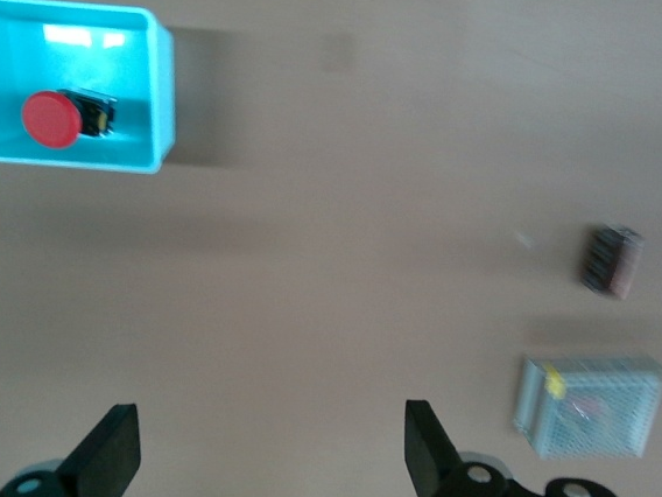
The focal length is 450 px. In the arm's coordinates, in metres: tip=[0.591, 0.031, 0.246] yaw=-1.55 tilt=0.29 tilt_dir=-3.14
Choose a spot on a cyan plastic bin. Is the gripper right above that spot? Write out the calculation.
Cyan plastic bin: at (8, 49)
Going straight down, the gripper lands at: (292, 203)
Offset right in the image ≈ -0.223 m
Offset up in the image ≈ 0.133 m
Image right, in the arm's axes = (cos(yaw), sin(yaw)) = (cos(-1.55), sin(-1.55)) = (0.021, -1.000)
Image up, in the arm's axes = (-sin(yaw), cos(yaw)) = (1.000, 0.021)
Move = offset right * image right + offset up * image up = -0.223 * (0.021, -1.000) + 0.133 * (1.000, 0.021) = (0.128, 0.226) m
Goal = tip + move = (0.591, 0.031) + (0.128, 0.226) = (0.719, 0.257) m
Distance to move = sqrt(0.128^2 + 0.226^2) = 0.260 m
Lined up (within 0.02 m)? 0.260 >= 0.02, so no
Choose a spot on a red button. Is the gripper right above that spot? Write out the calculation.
Red button: at (51, 119)
Going straight down, the gripper lands at: (292, 203)
Offset right in the image ≈ -0.159 m
Offset up in the image ≈ 0.086 m
Image right, in the arm's axes = (cos(yaw), sin(yaw)) = (cos(-1.55), sin(-1.55)) = (0.021, -1.000)
Image up, in the arm's axes = (-sin(yaw), cos(yaw)) = (1.000, 0.021)
Move = offset right * image right + offset up * image up = -0.159 * (0.021, -1.000) + 0.086 * (1.000, 0.021) = (0.083, 0.161) m
Goal = tip + move = (0.591, 0.031) + (0.083, 0.161) = (0.674, 0.192) m
Distance to move = sqrt(0.083^2 + 0.161^2) = 0.181 m
Lined up (within 0.02 m)? 0.181 >= 0.02, so no
